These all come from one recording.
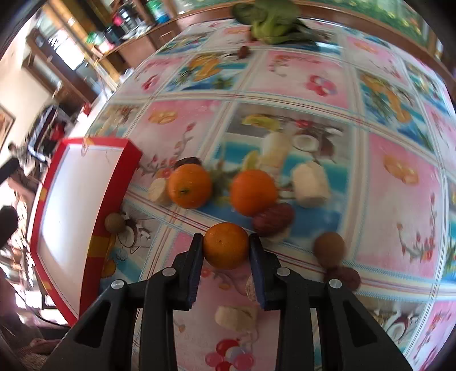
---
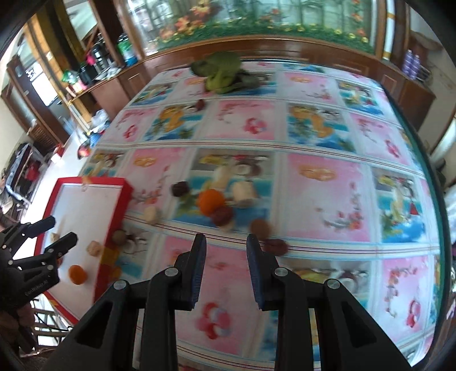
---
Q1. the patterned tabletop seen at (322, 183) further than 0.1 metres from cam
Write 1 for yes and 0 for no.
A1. 1

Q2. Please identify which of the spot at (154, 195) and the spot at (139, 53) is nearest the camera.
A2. The spot at (154, 195)

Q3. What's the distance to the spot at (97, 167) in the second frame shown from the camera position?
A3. 0.317 metres

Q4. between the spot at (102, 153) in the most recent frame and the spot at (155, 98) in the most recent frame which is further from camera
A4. The spot at (155, 98) in the most recent frame

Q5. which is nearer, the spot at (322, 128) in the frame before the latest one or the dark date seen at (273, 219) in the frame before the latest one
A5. The dark date seen at (273, 219) in the frame before the latest one

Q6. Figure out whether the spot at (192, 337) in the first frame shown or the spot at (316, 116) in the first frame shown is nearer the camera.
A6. The spot at (192, 337) in the first frame shown

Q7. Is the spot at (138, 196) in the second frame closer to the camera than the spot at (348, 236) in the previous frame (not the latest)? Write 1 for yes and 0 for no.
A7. 0

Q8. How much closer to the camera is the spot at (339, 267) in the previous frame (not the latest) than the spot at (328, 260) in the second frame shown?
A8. 0.073 metres

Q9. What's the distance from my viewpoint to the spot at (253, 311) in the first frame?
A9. 0.108 metres

